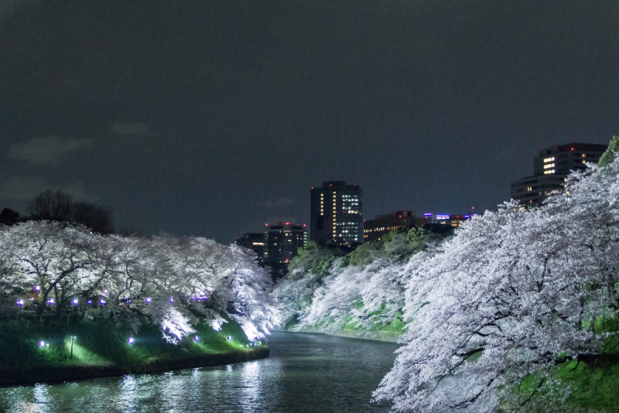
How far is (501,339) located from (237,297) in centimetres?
3958

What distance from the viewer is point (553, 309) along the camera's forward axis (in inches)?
819

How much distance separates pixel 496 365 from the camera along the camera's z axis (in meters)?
21.1

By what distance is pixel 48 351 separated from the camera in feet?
131

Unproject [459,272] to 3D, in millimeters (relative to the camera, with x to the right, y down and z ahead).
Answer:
(5588, 2469, 23578)

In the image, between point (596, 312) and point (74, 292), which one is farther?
point (74, 292)

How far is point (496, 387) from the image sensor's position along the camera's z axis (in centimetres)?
2389

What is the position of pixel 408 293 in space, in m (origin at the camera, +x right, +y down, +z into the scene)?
(9.53, 8.35, 60.56)

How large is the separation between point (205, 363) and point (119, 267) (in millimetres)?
9794

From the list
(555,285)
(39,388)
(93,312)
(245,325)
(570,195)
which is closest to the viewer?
(555,285)

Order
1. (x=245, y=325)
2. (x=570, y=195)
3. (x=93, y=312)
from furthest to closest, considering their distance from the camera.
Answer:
(x=245, y=325)
(x=93, y=312)
(x=570, y=195)

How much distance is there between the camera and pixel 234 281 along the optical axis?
5888 centimetres

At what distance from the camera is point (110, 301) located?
148 ft

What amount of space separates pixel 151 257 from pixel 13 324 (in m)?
11.3

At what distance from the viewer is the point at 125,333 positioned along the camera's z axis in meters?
45.1

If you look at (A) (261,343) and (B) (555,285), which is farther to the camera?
(A) (261,343)

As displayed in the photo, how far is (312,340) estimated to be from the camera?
7488 centimetres

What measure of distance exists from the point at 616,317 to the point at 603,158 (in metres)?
11.1

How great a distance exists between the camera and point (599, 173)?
81.6ft

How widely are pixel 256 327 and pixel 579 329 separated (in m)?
42.1

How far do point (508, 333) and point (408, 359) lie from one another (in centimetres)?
365

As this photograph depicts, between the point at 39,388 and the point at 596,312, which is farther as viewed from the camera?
the point at 39,388

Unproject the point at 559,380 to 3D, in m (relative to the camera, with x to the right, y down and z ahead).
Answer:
(8.69, 6.05, 22.00)
